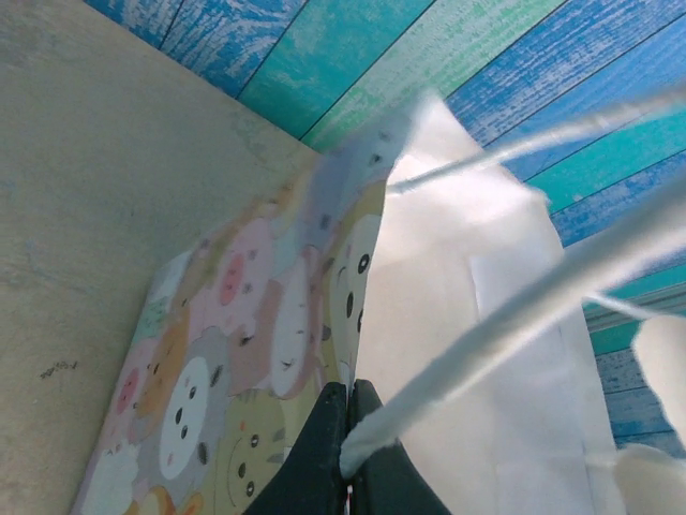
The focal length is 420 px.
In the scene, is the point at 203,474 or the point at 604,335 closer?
the point at 203,474

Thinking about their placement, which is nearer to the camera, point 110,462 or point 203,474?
point 203,474

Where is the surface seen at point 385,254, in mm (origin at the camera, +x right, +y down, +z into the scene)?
(25, -2, 255)

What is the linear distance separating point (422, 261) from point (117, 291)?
234 millimetres

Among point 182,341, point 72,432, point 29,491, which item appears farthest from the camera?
point 72,432

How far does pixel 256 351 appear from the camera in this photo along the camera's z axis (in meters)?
0.15

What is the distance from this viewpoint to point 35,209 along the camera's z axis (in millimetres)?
306

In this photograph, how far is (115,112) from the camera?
379mm

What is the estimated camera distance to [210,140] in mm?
439

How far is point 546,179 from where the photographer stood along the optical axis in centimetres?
59.5

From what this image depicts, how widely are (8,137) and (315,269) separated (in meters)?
0.31

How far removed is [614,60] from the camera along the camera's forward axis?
0.45m

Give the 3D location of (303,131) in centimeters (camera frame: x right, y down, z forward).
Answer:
(-5.3, -16.4, 54.3)

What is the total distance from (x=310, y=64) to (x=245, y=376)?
41.1 centimetres

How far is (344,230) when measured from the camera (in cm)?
13.3

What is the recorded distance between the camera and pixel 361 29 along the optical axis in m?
0.43

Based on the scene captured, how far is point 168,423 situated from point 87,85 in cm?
33.2
